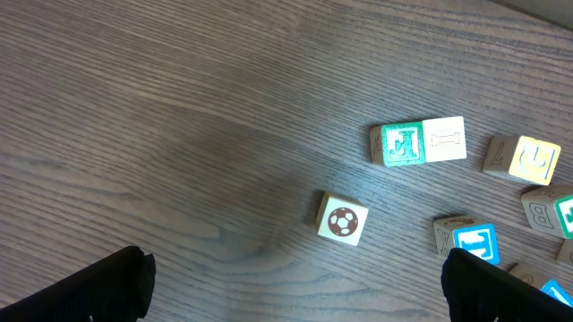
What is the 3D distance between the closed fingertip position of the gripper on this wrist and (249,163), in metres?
0.153

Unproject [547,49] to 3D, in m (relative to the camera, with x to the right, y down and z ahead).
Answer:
(0.214, -0.093, 0.237)

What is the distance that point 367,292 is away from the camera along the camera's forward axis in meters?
0.243

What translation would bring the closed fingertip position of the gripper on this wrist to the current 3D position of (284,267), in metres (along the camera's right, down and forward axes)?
(-0.002, 0.055, 0.148)

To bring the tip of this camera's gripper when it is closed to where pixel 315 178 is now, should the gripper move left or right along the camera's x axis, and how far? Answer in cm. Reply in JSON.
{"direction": "right", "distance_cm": 2.4}

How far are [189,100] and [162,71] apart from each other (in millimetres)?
33

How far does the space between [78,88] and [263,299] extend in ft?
0.775

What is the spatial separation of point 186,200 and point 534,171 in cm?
26.6

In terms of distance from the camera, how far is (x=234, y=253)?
0.243 metres

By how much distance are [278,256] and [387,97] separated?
0.160m

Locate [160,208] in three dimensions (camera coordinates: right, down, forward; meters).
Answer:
(-0.106, 0.039, 0.243)

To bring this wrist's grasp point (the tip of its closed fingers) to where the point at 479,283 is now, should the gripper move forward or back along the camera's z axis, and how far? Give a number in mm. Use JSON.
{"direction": "back", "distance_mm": 23}

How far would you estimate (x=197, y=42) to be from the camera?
0.788ft

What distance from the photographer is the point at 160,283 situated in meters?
0.244

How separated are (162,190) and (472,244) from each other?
0.801ft

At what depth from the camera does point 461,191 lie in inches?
9.44

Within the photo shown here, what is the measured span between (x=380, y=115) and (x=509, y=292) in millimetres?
189

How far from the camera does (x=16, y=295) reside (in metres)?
0.246

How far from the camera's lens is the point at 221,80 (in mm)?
241

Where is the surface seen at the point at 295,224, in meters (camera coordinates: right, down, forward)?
(0.006, 0.052, 0.242)

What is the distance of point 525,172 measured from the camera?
0.683 ft

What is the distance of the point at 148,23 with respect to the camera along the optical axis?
24.0 centimetres
